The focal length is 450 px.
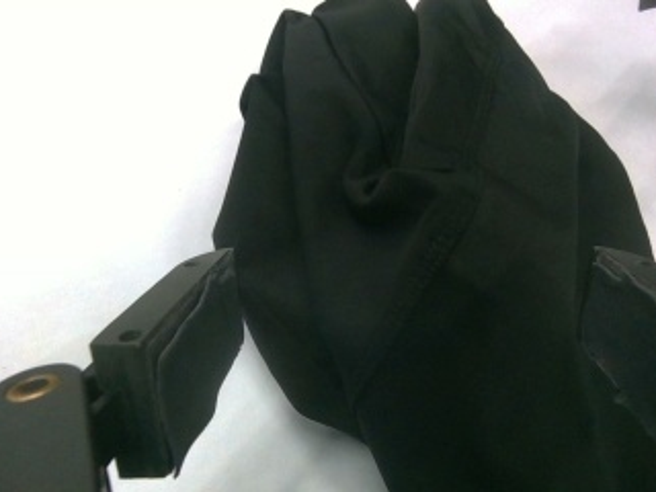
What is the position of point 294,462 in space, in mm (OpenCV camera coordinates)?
(-10, 67, 139)

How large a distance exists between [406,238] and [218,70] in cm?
18.0

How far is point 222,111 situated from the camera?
9.20 inches

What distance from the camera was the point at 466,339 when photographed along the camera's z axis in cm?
11.6

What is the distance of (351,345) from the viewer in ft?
0.38

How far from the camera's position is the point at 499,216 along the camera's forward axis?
0.439ft

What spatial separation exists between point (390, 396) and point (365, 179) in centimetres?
7.0

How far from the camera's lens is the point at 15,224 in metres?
0.18

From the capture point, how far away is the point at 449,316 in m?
0.12

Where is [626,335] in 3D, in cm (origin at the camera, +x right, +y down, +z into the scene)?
(5.5, 1.6, 7.6)

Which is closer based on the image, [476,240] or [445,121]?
[476,240]

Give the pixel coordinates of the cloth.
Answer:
(425, 206)

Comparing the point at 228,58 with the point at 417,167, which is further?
the point at 228,58

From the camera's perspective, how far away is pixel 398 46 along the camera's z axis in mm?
177

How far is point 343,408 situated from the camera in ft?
0.45

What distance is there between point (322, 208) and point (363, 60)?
2.66 inches

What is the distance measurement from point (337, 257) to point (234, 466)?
0.232 feet

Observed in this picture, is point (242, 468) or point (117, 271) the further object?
point (117, 271)
